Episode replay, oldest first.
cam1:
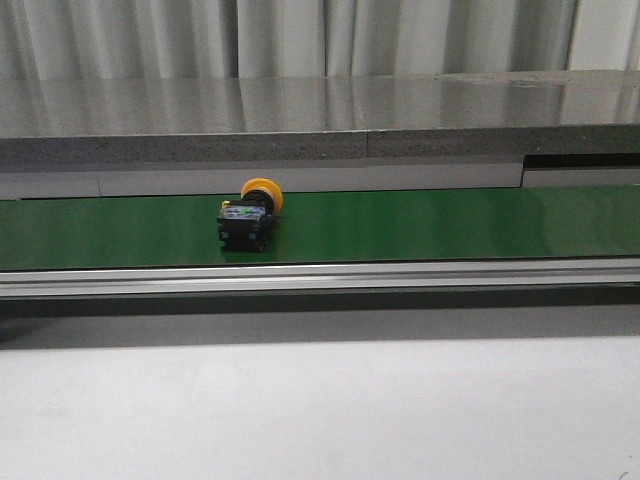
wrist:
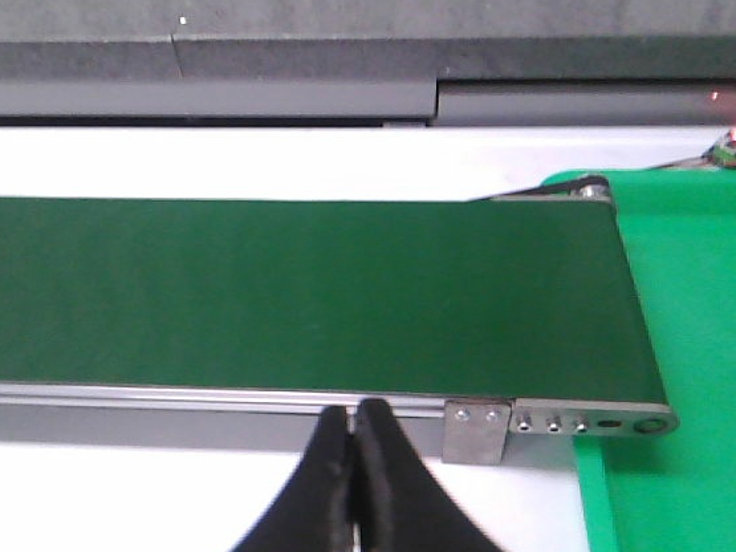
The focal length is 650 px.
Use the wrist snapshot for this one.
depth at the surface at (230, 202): 42.8 cm.
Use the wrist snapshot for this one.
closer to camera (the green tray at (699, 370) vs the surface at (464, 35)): The green tray at (699, 370).
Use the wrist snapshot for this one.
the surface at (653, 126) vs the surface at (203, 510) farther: The surface at (653, 126).
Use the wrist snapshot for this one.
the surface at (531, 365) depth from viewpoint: 34.0 cm.
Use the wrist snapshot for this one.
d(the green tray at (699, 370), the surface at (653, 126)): 25.7 cm.
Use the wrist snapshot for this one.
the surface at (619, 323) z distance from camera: 35.6 cm.
